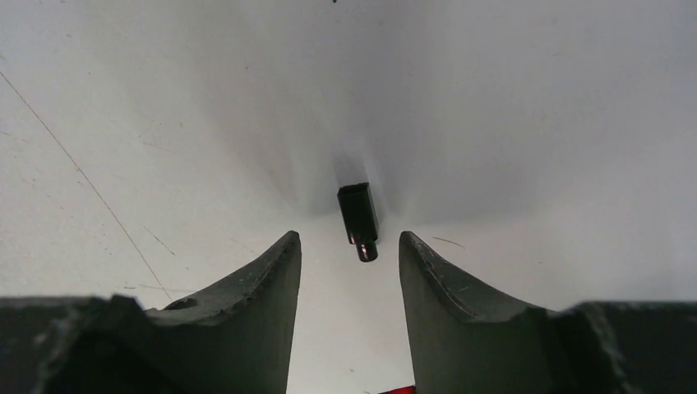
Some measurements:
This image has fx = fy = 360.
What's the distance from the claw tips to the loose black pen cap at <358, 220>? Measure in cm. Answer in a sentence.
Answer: That's about 0.9 cm.
